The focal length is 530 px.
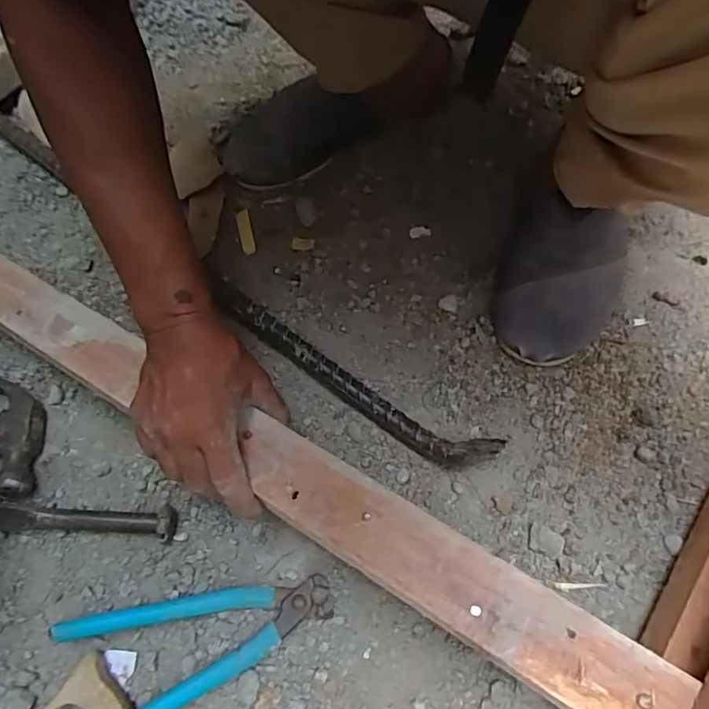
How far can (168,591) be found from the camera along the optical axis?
413mm

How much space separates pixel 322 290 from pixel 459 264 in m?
0.144

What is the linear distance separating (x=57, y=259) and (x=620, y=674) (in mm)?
631

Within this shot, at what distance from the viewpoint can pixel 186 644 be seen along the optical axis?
39.5 cm

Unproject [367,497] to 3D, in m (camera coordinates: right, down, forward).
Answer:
(0.009, 0.105, 0.369)

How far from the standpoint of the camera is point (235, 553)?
432 millimetres

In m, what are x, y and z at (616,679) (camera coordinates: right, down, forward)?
(0.159, 0.198, 0.299)

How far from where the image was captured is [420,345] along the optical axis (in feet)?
1.699

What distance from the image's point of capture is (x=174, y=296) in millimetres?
380

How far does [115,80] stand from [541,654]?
458 mm

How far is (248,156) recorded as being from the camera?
2.037 ft

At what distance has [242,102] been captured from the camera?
682 mm

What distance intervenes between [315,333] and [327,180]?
0.193 m

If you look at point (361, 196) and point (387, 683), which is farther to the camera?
point (361, 196)

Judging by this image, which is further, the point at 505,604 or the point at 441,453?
the point at 441,453

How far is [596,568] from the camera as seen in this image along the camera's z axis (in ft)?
1.352

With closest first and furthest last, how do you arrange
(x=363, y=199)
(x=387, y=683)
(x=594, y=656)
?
(x=594, y=656), (x=387, y=683), (x=363, y=199)

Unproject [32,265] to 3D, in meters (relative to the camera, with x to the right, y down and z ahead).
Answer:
(-0.348, -0.092, 0.578)

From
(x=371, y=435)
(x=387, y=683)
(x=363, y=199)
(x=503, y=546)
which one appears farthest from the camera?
(x=363, y=199)

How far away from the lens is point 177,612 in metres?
0.397

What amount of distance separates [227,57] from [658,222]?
556 mm

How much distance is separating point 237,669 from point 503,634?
20.2 centimetres

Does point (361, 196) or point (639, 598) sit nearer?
point (639, 598)
